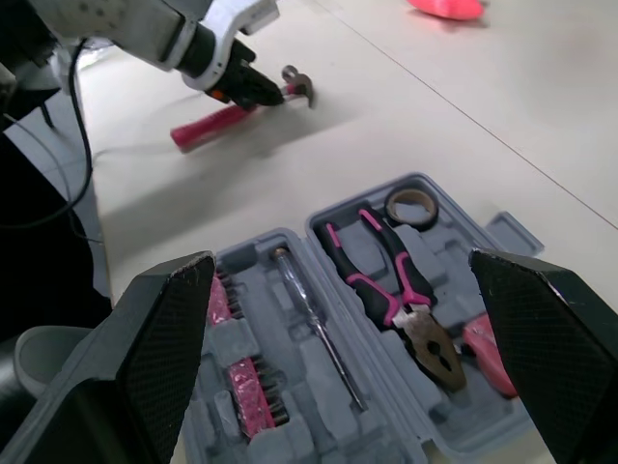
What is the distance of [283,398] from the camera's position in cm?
23.4

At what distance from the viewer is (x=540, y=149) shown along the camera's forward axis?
0.358 m

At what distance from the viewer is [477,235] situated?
0.288m

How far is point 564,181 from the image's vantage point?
1.080 feet

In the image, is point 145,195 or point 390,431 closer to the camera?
point 390,431

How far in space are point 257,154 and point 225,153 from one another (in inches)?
1.40

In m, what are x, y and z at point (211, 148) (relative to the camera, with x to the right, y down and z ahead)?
(-0.105, -0.092, 0.408)

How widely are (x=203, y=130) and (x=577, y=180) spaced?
1.209 ft

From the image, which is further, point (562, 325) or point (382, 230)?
point (382, 230)

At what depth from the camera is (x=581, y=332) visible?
6.2 cm

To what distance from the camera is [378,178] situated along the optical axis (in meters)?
0.353

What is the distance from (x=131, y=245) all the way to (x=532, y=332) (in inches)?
12.98

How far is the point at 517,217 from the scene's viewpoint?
12.15 inches

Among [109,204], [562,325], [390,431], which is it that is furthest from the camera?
[109,204]

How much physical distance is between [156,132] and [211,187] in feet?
0.415

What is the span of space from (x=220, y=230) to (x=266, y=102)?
166mm

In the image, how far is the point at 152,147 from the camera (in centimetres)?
42.0

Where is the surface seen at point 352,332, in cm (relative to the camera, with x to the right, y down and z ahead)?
(3.0, 6.6, 25.2)

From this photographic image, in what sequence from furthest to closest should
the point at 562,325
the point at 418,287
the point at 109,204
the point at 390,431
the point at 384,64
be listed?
the point at 384,64 > the point at 109,204 > the point at 418,287 > the point at 390,431 > the point at 562,325

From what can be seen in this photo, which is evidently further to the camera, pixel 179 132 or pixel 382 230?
pixel 179 132

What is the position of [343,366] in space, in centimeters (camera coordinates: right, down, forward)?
(2.2, 8.5, 23.9)

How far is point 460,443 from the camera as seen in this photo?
0.205m

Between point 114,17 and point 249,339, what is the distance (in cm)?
26.9
